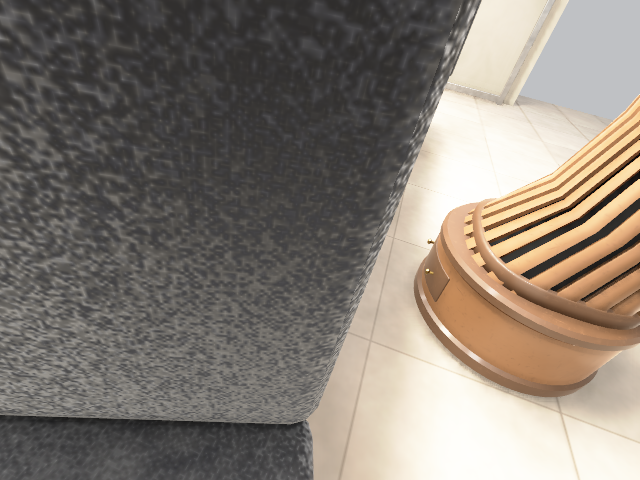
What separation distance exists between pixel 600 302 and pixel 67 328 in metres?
0.998

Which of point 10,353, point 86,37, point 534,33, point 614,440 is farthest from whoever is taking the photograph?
point 534,33

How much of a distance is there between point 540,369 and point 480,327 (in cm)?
17.8

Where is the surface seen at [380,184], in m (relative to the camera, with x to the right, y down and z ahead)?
(0.029, -0.026, 0.159)

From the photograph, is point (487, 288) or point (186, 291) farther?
point (487, 288)

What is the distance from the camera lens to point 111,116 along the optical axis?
13.1cm

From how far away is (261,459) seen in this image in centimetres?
31.6

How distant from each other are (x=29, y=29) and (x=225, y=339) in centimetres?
18.5

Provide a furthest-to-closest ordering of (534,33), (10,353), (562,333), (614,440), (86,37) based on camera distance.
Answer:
(534,33) > (614,440) > (562,333) > (10,353) > (86,37)

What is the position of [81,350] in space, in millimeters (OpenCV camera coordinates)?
(-165, 76, 230)

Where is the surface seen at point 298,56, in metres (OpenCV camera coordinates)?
(-0.008, -0.066, 0.121)

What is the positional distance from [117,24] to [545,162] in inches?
120.59

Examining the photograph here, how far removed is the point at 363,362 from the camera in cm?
93.0

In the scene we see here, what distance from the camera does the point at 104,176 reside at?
0.148 meters

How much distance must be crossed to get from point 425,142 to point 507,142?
34.61 inches

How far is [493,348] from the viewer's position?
2.948ft

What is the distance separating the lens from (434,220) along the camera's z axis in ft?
5.207

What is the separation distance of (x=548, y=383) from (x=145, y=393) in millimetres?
1025

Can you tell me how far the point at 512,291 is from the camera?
2.764 feet

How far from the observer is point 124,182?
150 mm

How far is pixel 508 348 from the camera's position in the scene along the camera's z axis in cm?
87.3

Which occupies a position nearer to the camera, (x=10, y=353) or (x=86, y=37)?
(x=86, y=37)
